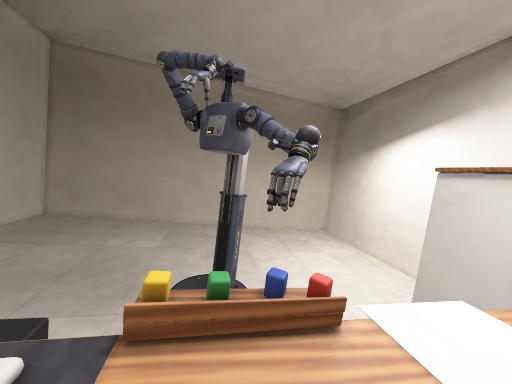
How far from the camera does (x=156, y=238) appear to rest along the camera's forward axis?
2834 mm

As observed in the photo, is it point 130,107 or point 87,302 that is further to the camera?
point 130,107

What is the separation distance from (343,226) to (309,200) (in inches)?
33.93

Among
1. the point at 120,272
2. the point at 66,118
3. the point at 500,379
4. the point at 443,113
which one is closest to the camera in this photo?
the point at 500,379

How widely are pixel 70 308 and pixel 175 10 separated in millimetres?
2889

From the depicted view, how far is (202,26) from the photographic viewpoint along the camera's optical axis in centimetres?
236.6

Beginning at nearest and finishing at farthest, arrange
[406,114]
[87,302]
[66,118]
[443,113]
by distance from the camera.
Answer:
[87,302], [443,113], [406,114], [66,118]

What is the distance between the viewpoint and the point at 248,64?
3.060m

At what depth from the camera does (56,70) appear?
3.126 meters

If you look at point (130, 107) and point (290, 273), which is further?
point (130, 107)

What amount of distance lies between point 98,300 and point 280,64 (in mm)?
3395

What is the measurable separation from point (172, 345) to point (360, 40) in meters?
3.048

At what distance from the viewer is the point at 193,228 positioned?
351.3cm

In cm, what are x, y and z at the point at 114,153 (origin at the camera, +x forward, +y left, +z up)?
(343.5, 240.9, 65.5)

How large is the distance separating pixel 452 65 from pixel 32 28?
5469 millimetres

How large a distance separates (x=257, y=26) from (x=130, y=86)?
240.2 centimetres

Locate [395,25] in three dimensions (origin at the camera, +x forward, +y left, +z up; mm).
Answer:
(2003, -1385, 1653)

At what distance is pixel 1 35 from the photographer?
93.70 inches

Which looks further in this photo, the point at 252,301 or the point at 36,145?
the point at 36,145

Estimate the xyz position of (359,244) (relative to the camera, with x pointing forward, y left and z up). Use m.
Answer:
(3.525, -1.808, -0.917)

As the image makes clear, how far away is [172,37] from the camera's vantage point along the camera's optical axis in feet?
8.671

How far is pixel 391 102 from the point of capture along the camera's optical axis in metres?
3.190

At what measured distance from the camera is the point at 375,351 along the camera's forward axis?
0.403m
